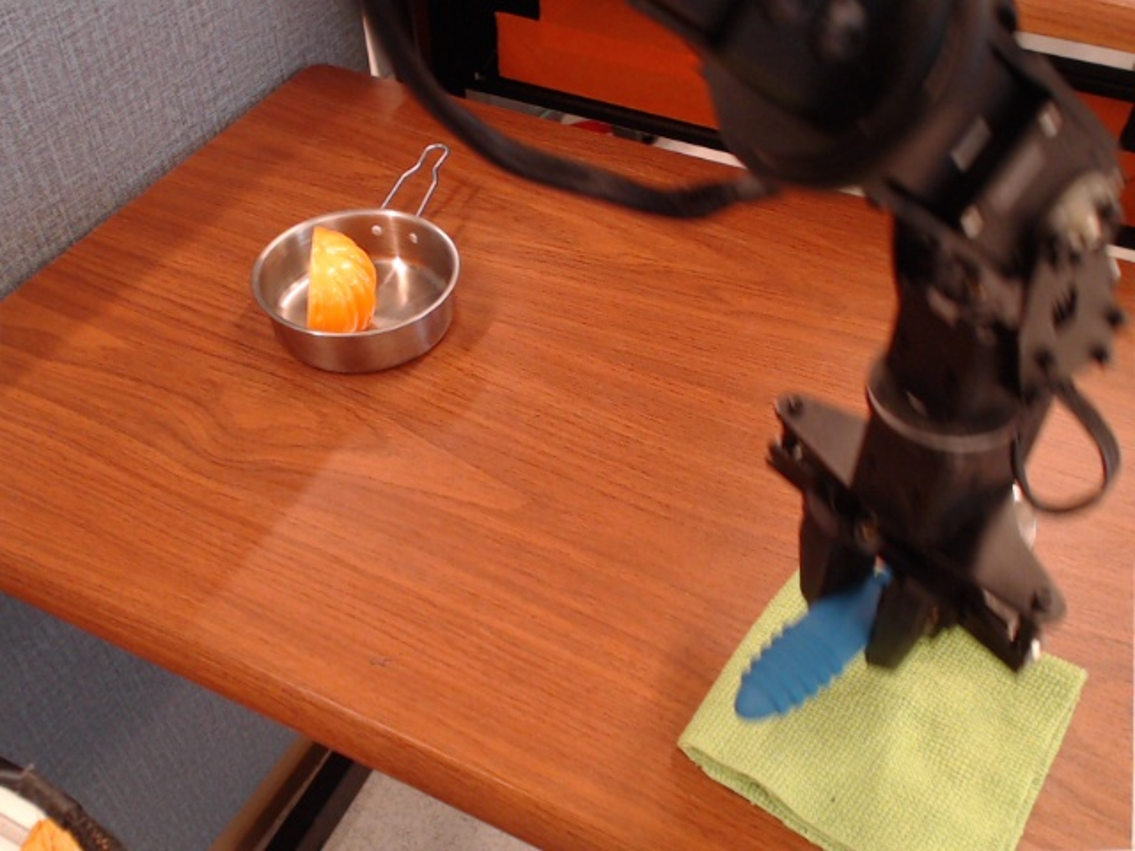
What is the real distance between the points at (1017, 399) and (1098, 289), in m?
0.033
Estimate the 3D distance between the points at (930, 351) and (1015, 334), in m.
0.021
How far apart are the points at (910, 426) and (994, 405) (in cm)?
2.1
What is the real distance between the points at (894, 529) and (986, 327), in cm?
8.0
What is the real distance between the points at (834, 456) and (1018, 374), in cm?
8.1
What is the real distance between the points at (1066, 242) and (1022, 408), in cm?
6.6
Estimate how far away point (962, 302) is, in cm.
25.6
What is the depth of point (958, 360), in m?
0.260
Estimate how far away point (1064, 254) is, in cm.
22.6
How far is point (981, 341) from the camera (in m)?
0.251
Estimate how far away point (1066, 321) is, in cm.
25.1
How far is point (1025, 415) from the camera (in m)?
0.293
